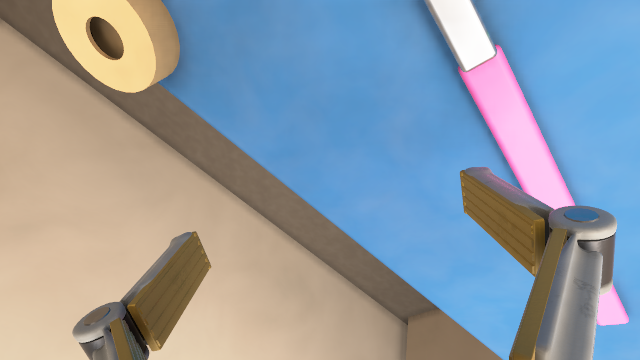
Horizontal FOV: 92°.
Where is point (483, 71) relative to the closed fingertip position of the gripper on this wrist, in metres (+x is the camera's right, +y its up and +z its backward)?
(0.082, 0.080, 0.006)

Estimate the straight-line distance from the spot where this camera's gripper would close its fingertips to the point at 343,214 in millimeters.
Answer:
100

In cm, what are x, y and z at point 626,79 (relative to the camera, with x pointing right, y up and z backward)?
(15.5, 5.1, -15.7)

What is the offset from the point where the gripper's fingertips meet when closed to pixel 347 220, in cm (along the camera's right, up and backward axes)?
(2.0, -1.3, -10.2)

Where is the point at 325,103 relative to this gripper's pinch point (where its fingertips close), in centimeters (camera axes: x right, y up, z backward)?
(-0.1, 7.4, -3.8)

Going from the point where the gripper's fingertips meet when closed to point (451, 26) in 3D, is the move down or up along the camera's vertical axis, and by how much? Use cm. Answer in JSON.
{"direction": "up", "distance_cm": 9.8}

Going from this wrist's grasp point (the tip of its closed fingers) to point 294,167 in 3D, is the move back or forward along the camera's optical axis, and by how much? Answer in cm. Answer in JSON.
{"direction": "forward", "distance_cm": 8.1}

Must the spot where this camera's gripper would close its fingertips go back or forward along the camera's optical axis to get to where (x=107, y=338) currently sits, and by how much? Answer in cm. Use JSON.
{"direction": "back", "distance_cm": 6.7}

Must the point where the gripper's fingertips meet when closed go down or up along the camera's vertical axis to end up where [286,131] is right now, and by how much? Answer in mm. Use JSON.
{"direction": "up", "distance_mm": 59}

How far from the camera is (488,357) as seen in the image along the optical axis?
1211 mm

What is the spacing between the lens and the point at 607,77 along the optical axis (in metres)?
0.158

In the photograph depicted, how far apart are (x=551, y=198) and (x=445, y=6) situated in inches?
5.47

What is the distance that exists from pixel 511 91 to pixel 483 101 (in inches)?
0.54

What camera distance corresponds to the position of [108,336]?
10.5cm

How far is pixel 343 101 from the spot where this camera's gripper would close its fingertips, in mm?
82

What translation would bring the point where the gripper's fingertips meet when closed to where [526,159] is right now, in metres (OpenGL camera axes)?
(0.120, 0.035, -0.017)

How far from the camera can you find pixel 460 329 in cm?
138.1

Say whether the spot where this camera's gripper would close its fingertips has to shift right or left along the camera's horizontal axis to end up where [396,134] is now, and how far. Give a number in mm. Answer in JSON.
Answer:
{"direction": "right", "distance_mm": 47}

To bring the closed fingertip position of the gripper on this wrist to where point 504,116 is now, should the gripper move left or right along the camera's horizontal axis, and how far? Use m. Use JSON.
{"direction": "right", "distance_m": 0.100}
